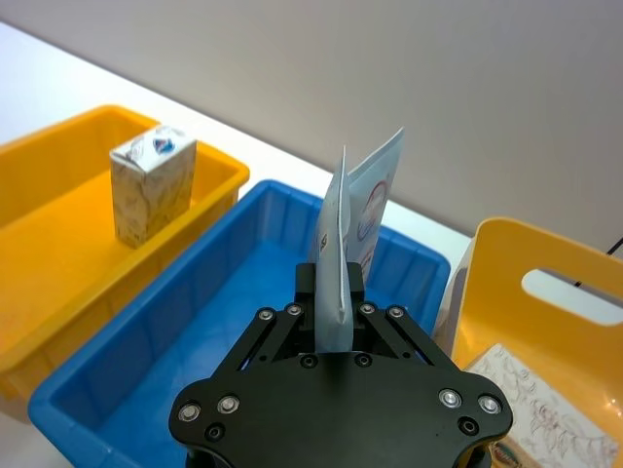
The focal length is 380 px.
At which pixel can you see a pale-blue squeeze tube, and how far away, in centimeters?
(331, 244), 14.9 centimeters

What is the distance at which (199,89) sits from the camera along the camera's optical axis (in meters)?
0.514

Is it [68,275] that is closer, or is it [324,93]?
[68,275]

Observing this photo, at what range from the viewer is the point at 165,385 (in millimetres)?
269

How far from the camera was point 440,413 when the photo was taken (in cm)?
10.4

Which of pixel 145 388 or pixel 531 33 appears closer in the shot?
pixel 145 388

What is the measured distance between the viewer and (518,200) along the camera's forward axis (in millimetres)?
402

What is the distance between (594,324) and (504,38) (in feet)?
0.816

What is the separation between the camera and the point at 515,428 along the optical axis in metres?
0.257

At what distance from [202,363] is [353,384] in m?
0.208

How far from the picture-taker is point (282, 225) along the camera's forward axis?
0.377 meters

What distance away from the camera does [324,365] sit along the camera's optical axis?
0.392 ft

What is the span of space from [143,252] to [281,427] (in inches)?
7.98

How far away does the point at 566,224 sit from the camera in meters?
0.395

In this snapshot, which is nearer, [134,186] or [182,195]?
[134,186]

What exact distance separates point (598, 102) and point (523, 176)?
0.090 metres

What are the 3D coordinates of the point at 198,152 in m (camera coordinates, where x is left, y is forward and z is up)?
(0.111, 0.369, 0.076)

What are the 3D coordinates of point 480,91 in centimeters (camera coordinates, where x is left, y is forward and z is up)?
(-15.5, 35.3, 13.0)

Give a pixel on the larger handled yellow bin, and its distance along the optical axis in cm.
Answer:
[544,283], 42.7 cm
